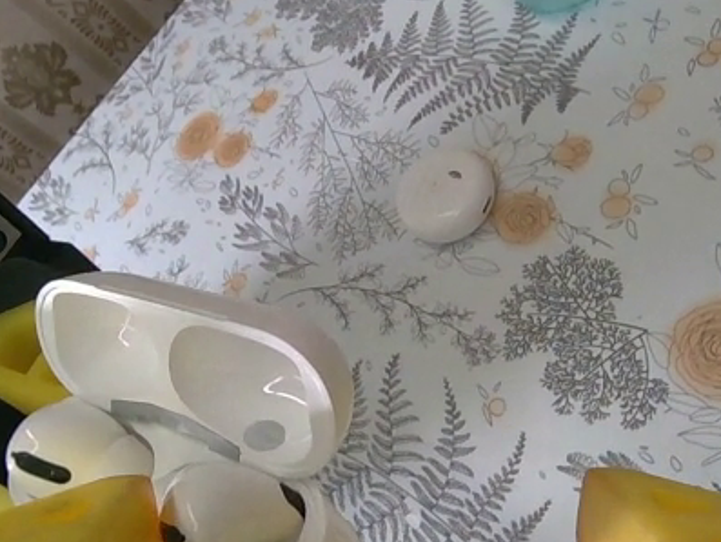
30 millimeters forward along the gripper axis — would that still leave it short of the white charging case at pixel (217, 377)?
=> nope
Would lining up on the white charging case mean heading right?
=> nope
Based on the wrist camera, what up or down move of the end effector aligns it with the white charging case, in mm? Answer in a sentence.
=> In the gripper frame, the vertical correction needed to align with the white charging case is 11 millimeters up.
